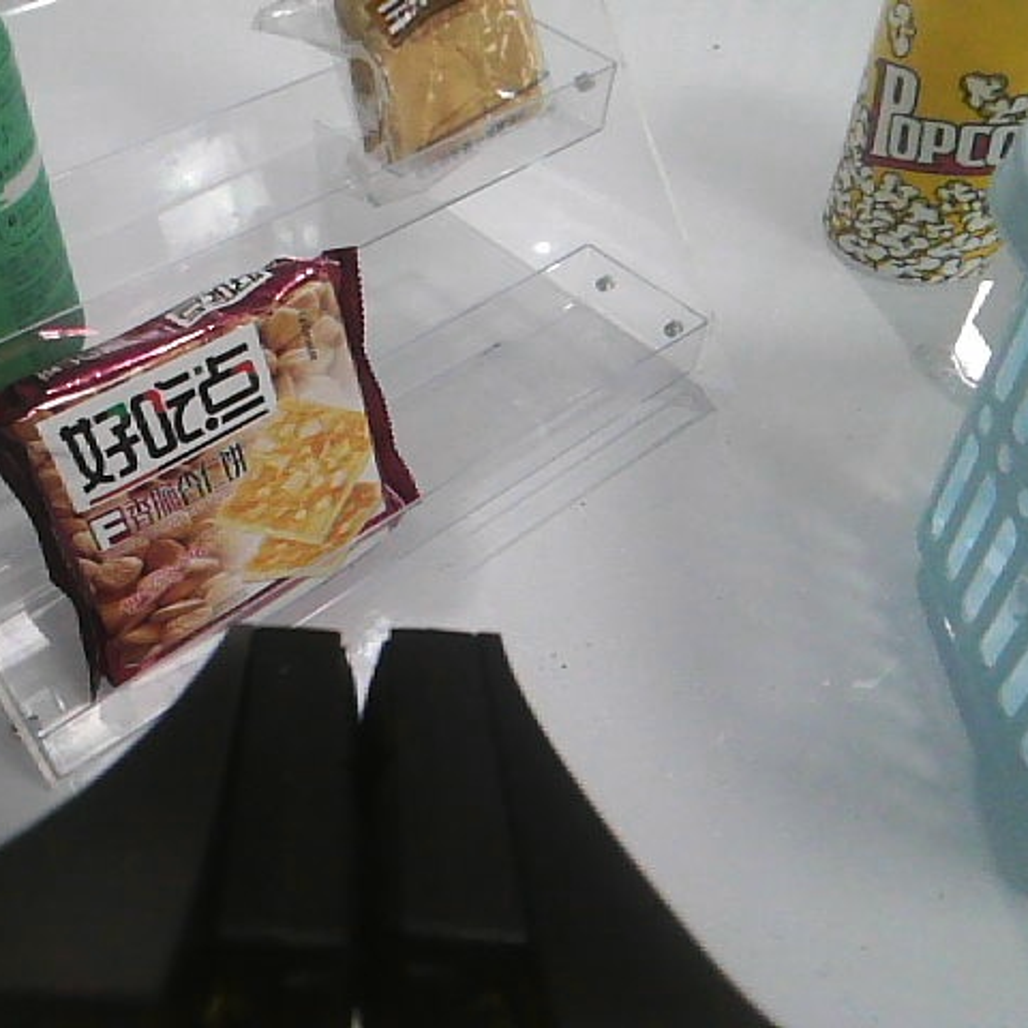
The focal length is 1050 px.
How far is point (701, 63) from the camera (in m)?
0.712
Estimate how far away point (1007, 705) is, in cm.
35.8
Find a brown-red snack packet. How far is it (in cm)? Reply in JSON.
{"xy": [200, 461], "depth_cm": 35.9}
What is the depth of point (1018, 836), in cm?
36.0
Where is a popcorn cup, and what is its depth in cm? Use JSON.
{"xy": [956, 73], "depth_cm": 47.2}
